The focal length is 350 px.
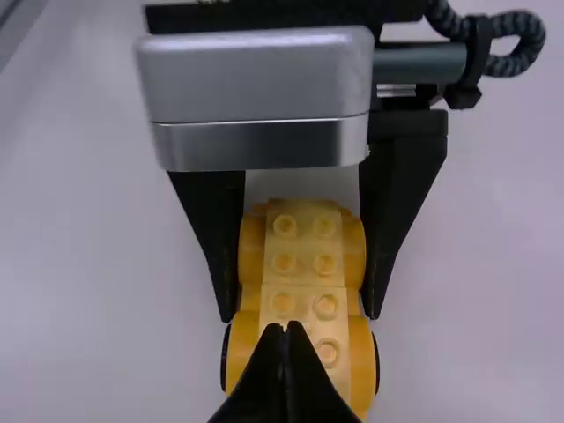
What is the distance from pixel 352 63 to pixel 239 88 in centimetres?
2.4

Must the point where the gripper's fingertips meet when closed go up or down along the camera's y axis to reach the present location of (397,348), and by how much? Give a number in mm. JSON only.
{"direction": "down", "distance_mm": 28}

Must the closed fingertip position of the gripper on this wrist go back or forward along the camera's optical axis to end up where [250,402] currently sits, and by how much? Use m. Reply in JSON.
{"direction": "back", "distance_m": 0.038}

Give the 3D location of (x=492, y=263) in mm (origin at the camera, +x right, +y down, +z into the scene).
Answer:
(113, 26, 186)

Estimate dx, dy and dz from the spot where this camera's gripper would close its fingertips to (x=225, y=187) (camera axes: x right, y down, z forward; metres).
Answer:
(-0.022, -0.045, 0.035)

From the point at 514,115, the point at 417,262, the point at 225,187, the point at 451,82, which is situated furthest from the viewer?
the point at 514,115

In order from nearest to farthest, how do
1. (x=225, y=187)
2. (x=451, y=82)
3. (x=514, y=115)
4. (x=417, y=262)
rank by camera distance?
1. (x=451, y=82)
2. (x=225, y=187)
3. (x=417, y=262)
4. (x=514, y=115)

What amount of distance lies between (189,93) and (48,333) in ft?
0.49

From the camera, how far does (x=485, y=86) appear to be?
261mm

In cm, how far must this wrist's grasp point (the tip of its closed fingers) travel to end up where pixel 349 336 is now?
4.2

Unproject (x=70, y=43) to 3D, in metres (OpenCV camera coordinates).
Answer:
(-0.173, -0.140, 0.278)

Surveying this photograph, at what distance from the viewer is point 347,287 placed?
0.14m

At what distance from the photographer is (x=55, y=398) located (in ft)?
0.49

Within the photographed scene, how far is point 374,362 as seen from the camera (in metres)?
0.13

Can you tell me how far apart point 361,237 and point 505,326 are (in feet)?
0.30

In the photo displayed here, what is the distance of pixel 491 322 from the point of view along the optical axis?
0.17 meters

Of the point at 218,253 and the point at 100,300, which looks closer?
the point at 218,253

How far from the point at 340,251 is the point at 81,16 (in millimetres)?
315

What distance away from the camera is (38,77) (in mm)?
257

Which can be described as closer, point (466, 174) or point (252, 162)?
point (252, 162)

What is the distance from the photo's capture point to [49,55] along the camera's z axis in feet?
0.89

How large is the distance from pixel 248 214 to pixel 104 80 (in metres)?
0.18

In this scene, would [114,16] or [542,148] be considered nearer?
[542,148]

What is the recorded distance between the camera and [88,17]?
0.977 ft

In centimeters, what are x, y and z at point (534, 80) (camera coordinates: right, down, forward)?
(19.6, -10.5, 26.6)

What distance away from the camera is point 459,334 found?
16.6 centimetres

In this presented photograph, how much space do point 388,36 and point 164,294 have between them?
266 mm
